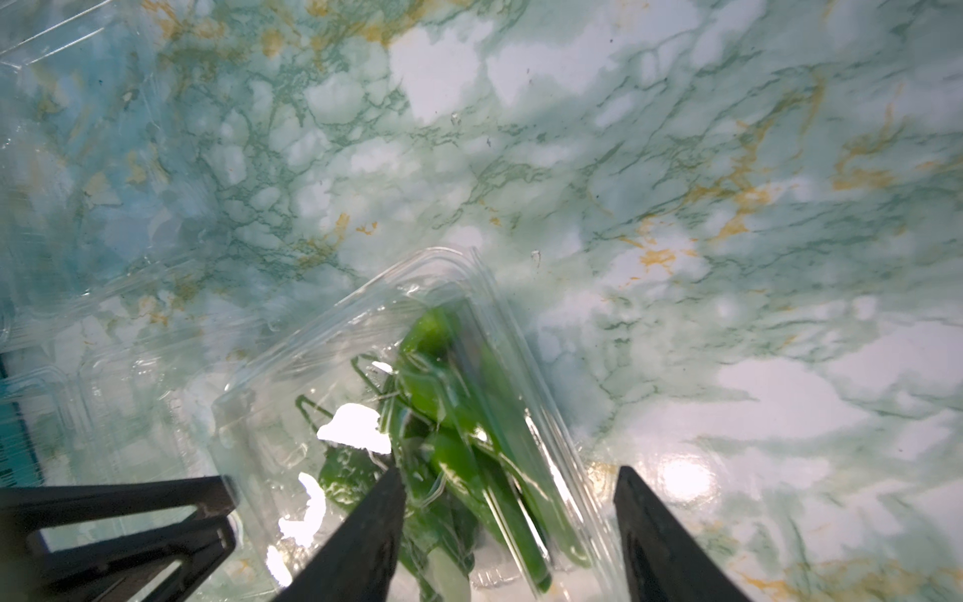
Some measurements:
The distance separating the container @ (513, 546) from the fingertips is seventy-two millimetres.
